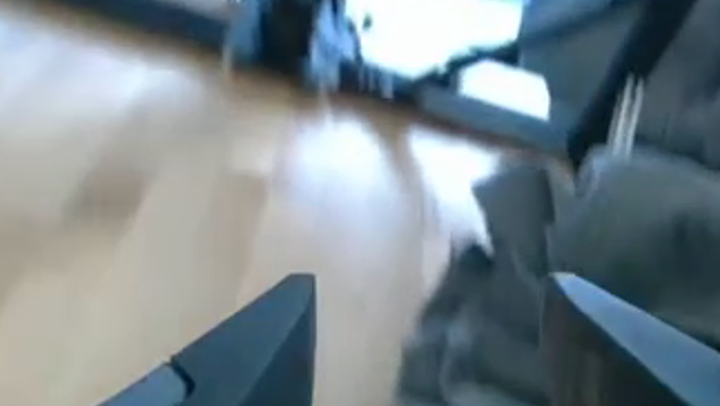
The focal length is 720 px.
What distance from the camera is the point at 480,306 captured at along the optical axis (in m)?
0.42

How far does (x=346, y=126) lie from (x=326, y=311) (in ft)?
2.19

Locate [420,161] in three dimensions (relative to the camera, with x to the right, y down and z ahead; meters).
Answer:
(0.062, -0.043, 0.741)

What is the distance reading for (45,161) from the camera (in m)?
0.57

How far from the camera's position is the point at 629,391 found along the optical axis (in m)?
0.07

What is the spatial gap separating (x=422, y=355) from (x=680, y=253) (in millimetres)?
153

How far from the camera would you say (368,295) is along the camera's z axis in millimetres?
566

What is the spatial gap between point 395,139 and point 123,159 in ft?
0.93

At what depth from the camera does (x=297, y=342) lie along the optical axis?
0.266 feet

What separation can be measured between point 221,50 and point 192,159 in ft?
0.68

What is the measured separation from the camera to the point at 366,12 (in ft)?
2.94

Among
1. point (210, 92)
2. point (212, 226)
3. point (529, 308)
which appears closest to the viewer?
point (529, 308)

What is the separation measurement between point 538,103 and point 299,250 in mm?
399

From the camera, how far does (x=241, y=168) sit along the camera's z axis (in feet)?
2.10

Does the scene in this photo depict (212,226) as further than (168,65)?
No

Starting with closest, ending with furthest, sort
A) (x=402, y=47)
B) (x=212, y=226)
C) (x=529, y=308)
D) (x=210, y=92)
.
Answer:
1. (x=529, y=308)
2. (x=212, y=226)
3. (x=210, y=92)
4. (x=402, y=47)

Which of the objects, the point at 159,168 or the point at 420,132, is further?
the point at 420,132

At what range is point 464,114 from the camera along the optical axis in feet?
2.73

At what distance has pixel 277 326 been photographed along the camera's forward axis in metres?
0.09

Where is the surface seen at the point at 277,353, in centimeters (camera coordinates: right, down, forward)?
(-0.9, 1.7, 8.1)

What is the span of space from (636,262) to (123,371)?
1.021ft

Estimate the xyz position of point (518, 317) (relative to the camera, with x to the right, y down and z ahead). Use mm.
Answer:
(88, 63, 401)
